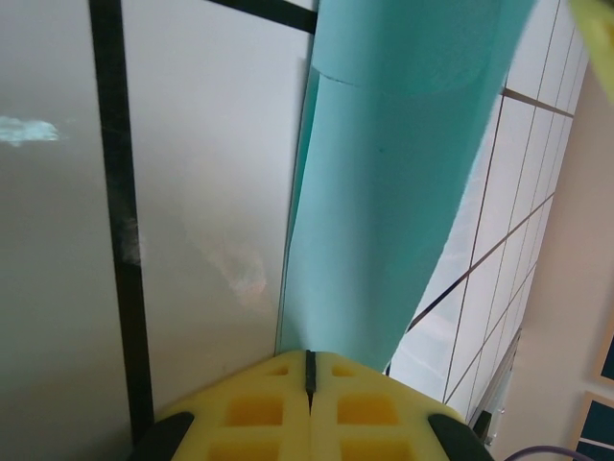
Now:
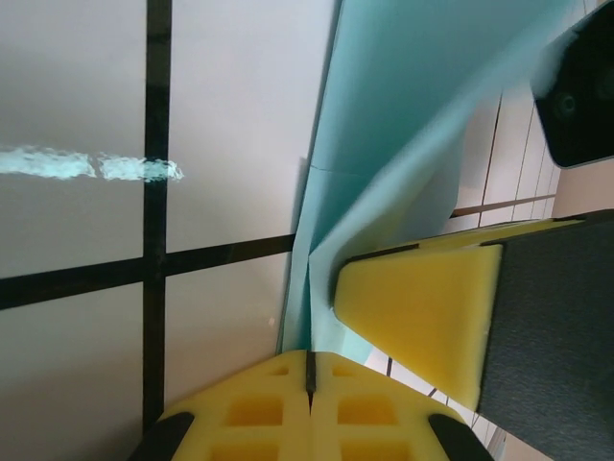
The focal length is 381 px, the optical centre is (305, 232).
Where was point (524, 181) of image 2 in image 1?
[546, 81]
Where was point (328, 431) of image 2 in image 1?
on the gripper
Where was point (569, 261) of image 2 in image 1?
out of view
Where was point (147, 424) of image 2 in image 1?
on the gripper
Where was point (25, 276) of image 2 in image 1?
out of view
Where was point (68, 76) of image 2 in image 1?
out of view
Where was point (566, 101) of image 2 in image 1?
out of view
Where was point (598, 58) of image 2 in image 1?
out of view
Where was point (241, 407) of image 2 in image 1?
on the gripper
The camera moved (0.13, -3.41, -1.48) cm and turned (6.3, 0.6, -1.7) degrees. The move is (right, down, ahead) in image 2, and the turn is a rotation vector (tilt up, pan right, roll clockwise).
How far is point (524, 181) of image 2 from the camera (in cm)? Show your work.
Match in image 1: (546, 81)
Lens distortion: small
Without the rotation = (546, 81) rotated by (-6.3, -0.6, 1.7) degrees = (536, 135)
Shift in y = 135 - 181 = -46 px
Pixels from centre = 135 - 232 = -97 px
Depth = (focal length * move down - pixels from centre * move ahead) / shift = (381 * (-3.41) - (-97) * (-1.48)) / (-46) = (-1299.21 - 143.56) / (-46) = -1442.77 / (-46) = 31.4 cm
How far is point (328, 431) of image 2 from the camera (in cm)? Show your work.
Match in image 1: it moves with the camera, so can't triangulate
Depth by eye: about 5.9 cm
